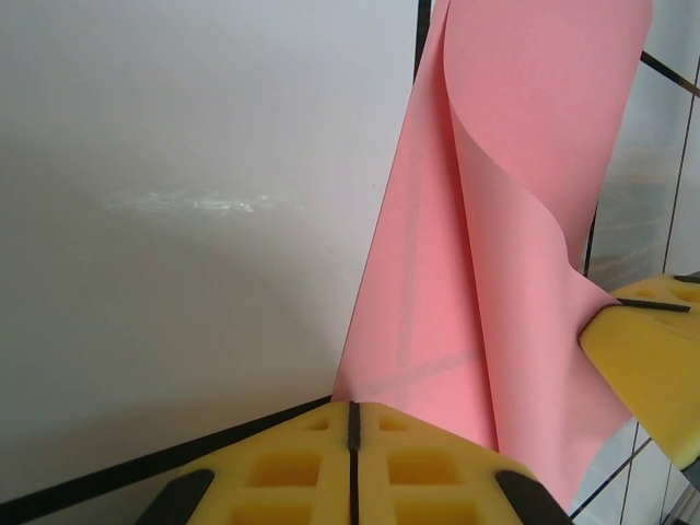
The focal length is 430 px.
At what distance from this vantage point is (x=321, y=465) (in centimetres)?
6.6

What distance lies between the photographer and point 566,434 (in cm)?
13.9

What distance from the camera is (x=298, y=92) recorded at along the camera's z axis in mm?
75

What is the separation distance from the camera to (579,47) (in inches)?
5.27

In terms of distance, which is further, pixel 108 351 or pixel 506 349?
pixel 506 349

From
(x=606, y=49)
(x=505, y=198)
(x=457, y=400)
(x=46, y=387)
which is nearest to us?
(x=46, y=387)

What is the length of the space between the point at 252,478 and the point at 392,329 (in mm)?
45

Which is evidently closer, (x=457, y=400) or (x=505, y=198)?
(x=505, y=198)

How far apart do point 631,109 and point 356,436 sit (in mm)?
169

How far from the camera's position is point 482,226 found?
0.330 ft

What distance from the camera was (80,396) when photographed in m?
0.061

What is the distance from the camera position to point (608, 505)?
234mm

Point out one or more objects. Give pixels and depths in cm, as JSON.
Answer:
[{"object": "paper", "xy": [438, 329], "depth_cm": 10.9}]

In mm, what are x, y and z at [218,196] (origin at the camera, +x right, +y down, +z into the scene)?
(-21, -11, 69)

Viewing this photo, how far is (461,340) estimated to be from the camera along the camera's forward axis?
0.116 meters

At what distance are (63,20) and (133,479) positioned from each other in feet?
0.215

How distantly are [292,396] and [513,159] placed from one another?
0.087m

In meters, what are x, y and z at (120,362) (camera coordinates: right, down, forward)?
(-0.034, 0.014, 0.063)
